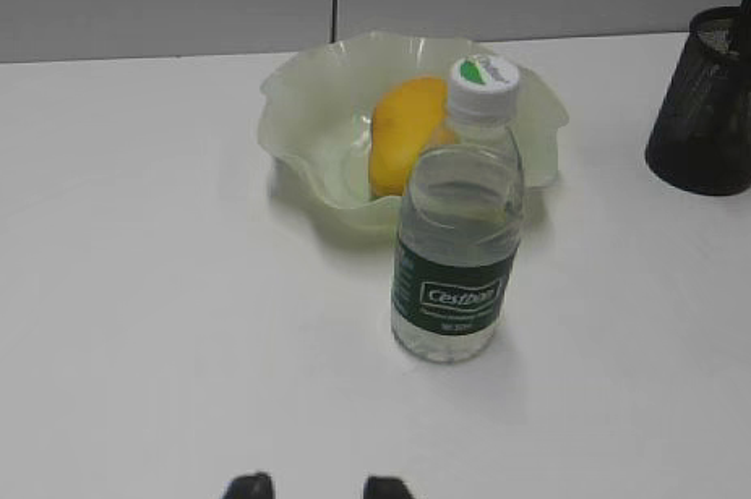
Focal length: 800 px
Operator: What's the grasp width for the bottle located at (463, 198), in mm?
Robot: around 58mm
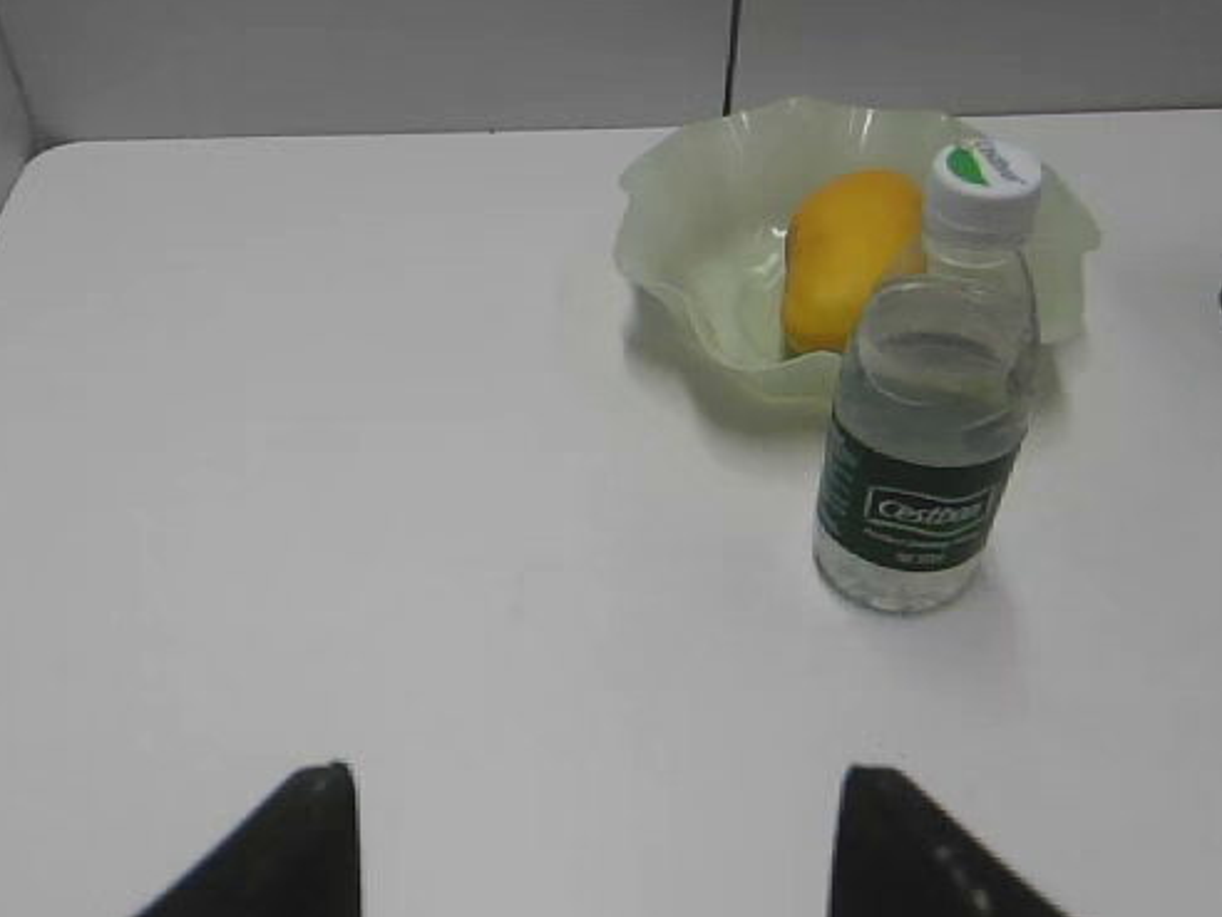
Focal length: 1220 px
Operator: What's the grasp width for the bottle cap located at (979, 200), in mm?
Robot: around 30mm
